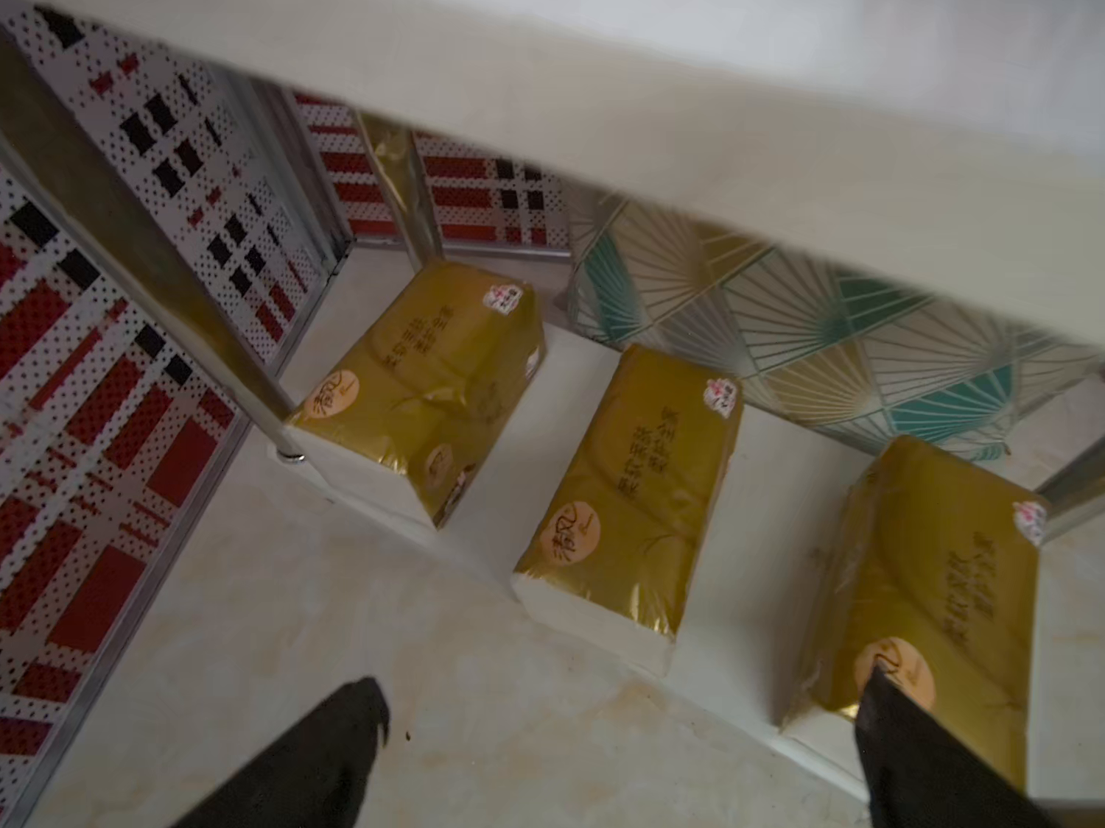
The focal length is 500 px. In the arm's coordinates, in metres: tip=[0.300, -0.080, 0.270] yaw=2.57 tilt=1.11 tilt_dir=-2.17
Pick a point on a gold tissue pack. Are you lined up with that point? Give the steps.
Gold tissue pack: pixel (400, 423)
Spot straight below the gripper: (592, 783)
Error right in the image: about -0.111 m
Error up in the image: about 0.150 m
Image right, in the arm's axes = (cos(yaw), sin(yaw)) = (cos(2.57), sin(2.57)) = (-0.841, 0.541)
Image up, in the arm's axes = (-sin(yaw), cos(yaw)) = (-0.541, -0.841)
Move = error right * image right + error up * image up = -0.111 * (-0.841, 0.541) + 0.150 * (-0.541, -0.841) = (0.012, -0.186) m
Target = tip + move = (0.300, -0.080) + (0.012, -0.186) = (0.312, -0.266) m
Distance to move = sqrt(0.012^2 + (-0.186)^2) = 0.186 m
Lined up (within 0.02 m)? 0.186 >= 0.02, so no
